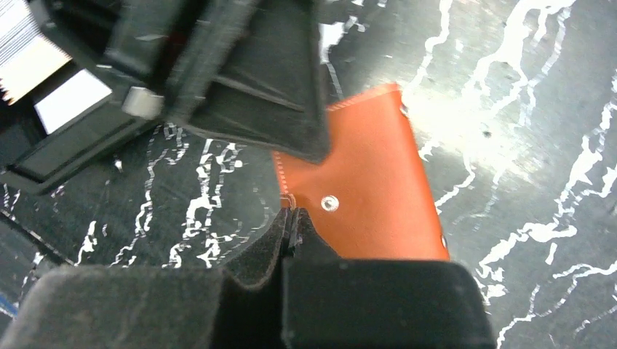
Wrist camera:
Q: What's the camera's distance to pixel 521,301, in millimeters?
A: 172 millimeters
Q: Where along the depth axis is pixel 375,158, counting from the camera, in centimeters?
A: 17.0 centimeters
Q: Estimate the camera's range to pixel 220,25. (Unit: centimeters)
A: 9.3 centimeters
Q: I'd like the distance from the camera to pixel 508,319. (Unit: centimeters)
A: 17.4 centimeters
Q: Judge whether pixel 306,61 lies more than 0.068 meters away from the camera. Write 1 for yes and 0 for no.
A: 1
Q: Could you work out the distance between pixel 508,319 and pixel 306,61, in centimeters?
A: 17.5 centimeters
